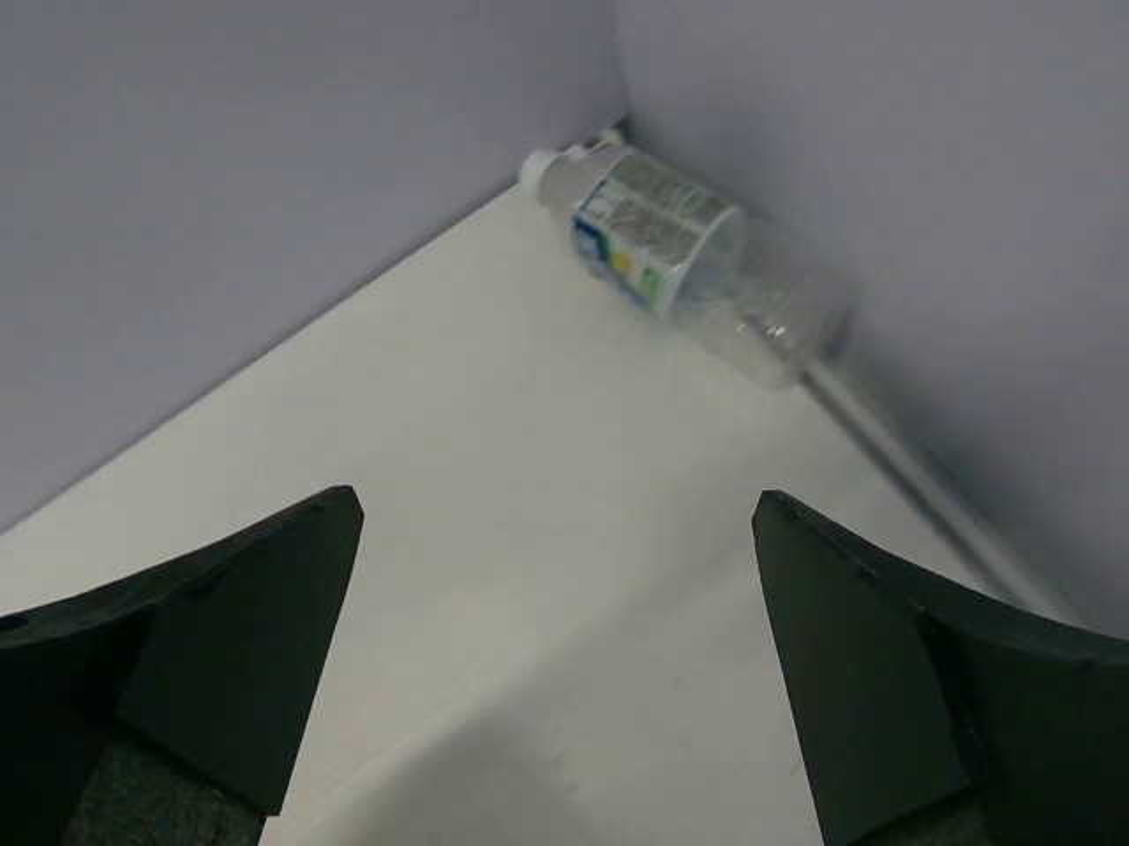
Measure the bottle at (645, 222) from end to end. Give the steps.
Real size ≈ 19.8 cm
Opposite edges: (537, 150), (825, 344)
Apparent size = √((825 − 537)² + (344 − 150)²) = 347 px
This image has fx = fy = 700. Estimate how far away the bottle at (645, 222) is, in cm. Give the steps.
Depth = focal length × real size / apparent size = 700 × 19.8 / 347 = 39.9 cm
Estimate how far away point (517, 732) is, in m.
0.34
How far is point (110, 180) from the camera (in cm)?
30.7
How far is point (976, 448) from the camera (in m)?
0.36
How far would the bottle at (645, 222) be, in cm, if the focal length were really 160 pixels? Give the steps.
Depth = focal length × real size / apparent size = 160 × 19.8 / 347 = 9.1 cm
